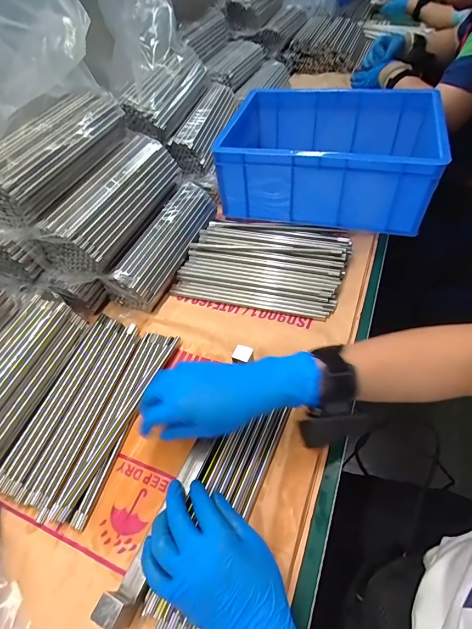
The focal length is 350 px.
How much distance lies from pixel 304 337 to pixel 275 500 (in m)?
0.194

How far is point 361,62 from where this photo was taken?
3.412ft

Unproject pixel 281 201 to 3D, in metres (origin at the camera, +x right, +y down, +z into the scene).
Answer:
(0.078, -0.192, 0.590)

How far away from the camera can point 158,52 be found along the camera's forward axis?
0.624 meters

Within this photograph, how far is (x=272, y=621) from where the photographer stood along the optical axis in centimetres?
25.9

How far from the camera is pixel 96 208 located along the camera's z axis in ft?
1.508

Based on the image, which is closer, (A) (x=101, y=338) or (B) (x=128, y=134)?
(A) (x=101, y=338)

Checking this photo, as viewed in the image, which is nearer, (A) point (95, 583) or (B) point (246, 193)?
(A) point (95, 583)

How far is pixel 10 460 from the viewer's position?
388mm

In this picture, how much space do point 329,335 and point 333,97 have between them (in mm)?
483

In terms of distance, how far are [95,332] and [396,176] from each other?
0.484 m

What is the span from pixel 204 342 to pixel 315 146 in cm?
50.5

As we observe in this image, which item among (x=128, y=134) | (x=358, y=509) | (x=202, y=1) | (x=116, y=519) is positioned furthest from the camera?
(x=202, y=1)

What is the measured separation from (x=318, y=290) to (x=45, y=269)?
0.377 meters

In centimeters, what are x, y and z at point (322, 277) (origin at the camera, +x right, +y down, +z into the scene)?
(12.6, -5.4, 50.8)

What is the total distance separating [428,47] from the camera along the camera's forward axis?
1.120 m

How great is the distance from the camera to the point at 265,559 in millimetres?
291

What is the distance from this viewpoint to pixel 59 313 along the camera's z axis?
17.95 inches

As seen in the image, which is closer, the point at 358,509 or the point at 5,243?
the point at 5,243

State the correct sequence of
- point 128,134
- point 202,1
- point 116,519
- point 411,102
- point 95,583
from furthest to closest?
point 202,1 → point 411,102 → point 128,134 → point 116,519 → point 95,583

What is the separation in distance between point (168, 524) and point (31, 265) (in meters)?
0.362

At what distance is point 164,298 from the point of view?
1.754 feet

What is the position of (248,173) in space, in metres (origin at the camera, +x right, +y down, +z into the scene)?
(0.020, -0.226, 0.558)
